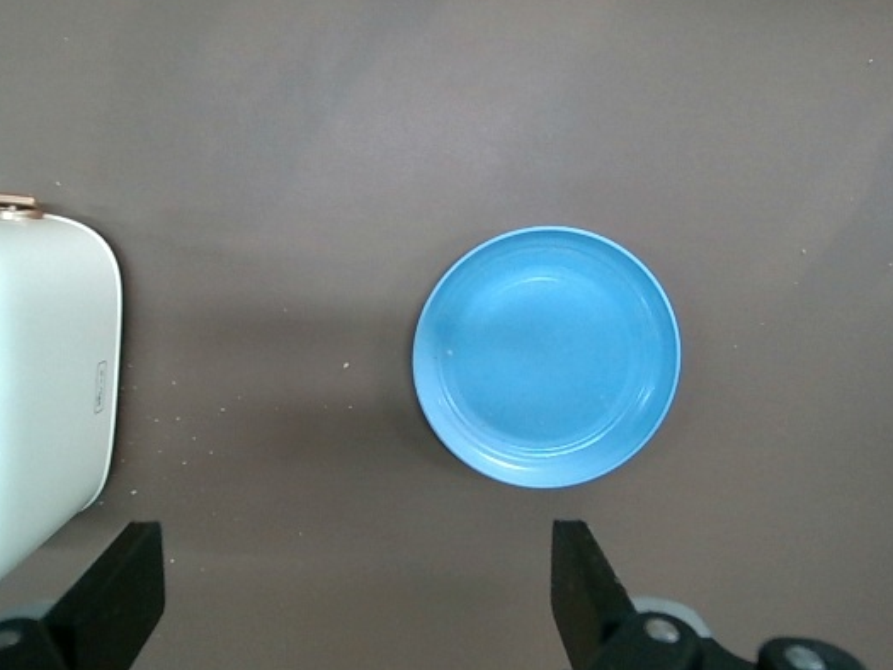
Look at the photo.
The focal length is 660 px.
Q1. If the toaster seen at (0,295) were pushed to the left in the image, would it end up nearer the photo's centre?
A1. no

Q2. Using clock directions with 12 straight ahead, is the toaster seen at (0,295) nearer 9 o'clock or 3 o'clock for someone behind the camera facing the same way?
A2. 9 o'clock

